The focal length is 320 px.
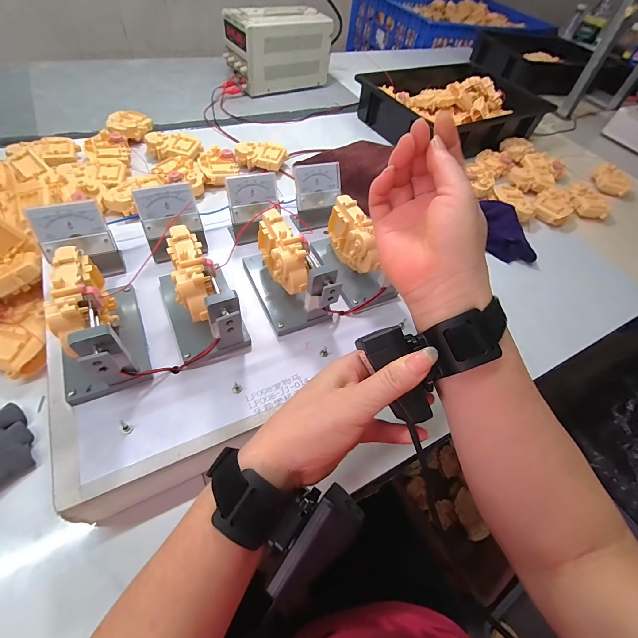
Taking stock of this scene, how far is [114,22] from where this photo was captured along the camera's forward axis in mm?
1659

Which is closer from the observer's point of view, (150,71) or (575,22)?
(150,71)

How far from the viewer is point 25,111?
2.203 ft

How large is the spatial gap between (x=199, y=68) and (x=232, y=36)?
14.3cm

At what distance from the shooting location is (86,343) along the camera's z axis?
237 mm

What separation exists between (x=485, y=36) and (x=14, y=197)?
5.004ft

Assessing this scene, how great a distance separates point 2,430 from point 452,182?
0.453 metres

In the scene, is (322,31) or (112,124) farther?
(322,31)

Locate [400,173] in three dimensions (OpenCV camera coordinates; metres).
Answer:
(0.064, -0.115, 0.254)

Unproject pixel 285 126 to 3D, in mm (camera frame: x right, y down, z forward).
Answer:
(-83, -473, 790)

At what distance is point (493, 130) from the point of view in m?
0.787

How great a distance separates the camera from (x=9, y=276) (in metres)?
0.345

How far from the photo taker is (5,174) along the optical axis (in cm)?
47.3

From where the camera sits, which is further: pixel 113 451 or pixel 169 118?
pixel 169 118

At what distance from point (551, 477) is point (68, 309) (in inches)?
14.52

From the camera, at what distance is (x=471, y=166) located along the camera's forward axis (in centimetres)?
71.7

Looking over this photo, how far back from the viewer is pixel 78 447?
0.267 metres

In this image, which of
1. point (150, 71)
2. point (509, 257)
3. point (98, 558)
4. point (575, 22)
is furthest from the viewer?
point (575, 22)

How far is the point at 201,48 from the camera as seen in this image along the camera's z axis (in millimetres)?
1942

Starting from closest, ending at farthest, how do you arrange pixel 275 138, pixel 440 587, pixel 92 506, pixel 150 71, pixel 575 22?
1. pixel 92 506
2. pixel 440 587
3. pixel 275 138
4. pixel 150 71
5. pixel 575 22

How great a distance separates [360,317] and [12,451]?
37.0cm

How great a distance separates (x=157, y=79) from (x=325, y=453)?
102.4cm

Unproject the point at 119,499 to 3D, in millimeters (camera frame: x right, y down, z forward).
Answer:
(-167, 151, 269)
